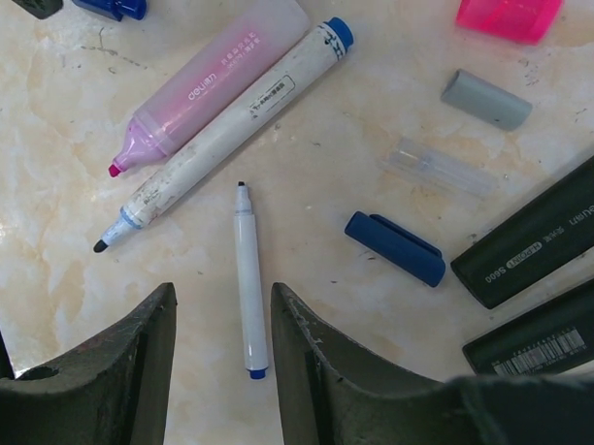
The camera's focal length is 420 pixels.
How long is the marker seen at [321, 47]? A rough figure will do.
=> 0.14 m
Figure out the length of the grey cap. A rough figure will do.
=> 0.03 m
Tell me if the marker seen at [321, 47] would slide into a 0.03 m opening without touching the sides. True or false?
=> True
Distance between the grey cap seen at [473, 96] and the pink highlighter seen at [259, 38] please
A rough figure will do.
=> 0.08 m
